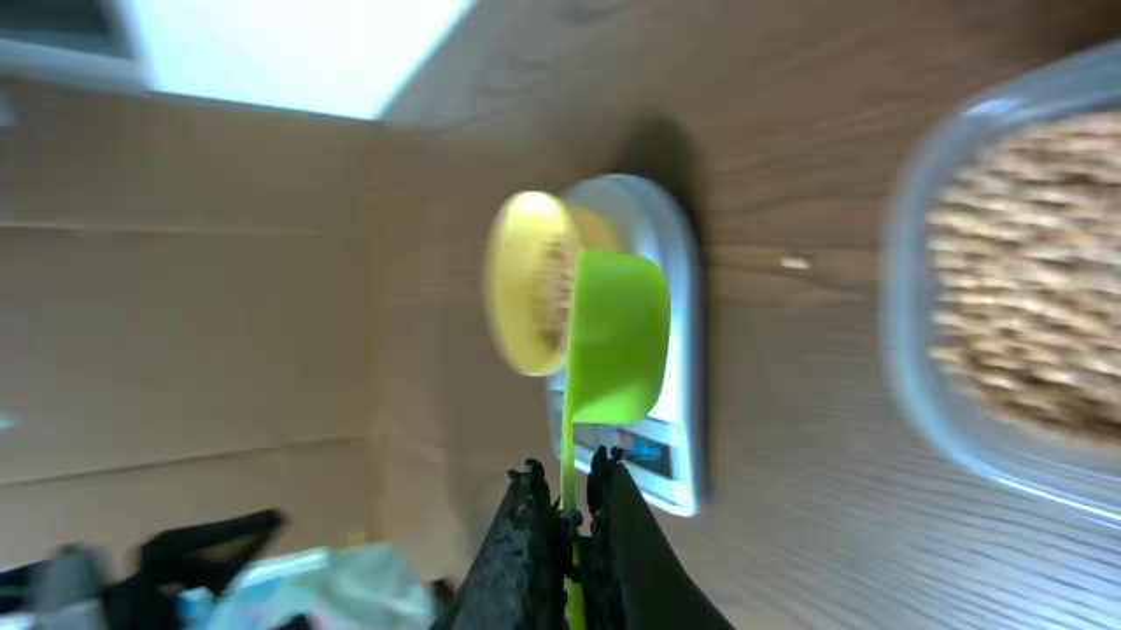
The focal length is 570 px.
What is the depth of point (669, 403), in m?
0.35
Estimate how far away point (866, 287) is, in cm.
26.6
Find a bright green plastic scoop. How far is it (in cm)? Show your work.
Position in the image: (620, 291)
Edges: (566, 379), (659, 389)
Span in pixels = sqrt((659 - 566)^2 + (389 - 379)^2) = 94 px
True span: about 2.0 cm
Depth = focal length * true span / span in pixels = 570 * 2.0 / 94 = 12.1 cm
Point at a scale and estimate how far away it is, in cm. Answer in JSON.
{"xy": [627, 200], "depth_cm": 35.7}
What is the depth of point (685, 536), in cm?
37.3
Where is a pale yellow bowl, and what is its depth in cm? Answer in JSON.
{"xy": [538, 221], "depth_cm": 40.1}
